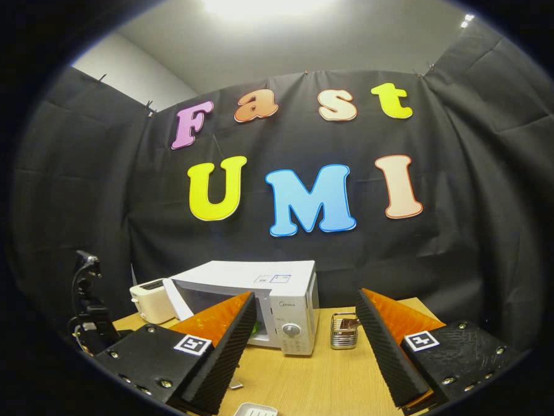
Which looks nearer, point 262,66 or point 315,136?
point 315,136

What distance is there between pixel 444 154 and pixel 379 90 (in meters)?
0.500

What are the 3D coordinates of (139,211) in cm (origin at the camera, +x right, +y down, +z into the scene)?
(-84.5, 2.0, 99.6)

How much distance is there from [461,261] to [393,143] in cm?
68.0

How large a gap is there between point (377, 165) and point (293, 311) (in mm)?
699

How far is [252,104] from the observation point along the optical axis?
2.987ft

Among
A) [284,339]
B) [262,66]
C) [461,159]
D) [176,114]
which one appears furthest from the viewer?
[262,66]

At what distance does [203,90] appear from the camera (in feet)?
6.709

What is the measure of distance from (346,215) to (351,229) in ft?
0.222

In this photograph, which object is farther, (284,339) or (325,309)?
(325,309)

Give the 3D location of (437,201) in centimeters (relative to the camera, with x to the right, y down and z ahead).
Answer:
(67.1, -3.4, 63.4)

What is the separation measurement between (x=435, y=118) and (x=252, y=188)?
97.4cm

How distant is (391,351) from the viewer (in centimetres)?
5.9

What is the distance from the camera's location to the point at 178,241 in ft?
2.984

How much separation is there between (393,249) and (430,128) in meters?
0.678

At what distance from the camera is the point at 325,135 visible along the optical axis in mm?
807

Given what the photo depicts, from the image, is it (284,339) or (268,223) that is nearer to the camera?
(284,339)

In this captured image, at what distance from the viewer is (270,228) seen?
81.4cm

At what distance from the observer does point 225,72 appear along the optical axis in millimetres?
1759

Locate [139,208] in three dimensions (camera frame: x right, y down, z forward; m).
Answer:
(-0.847, -0.001, 0.999)

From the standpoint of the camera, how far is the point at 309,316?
15.44 inches

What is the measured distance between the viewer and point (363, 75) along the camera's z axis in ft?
2.600

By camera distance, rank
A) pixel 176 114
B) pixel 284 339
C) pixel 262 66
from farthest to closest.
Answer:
pixel 262 66, pixel 176 114, pixel 284 339
